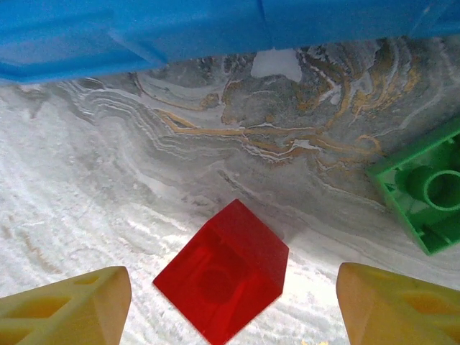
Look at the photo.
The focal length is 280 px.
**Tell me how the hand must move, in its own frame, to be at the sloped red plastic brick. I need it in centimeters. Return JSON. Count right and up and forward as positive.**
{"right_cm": -0.3, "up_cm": 0.3, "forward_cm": -0.2}

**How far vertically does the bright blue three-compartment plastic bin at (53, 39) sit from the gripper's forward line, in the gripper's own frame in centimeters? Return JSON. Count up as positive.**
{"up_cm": 7.2}

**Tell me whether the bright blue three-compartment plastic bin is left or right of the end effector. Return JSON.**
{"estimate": "left"}

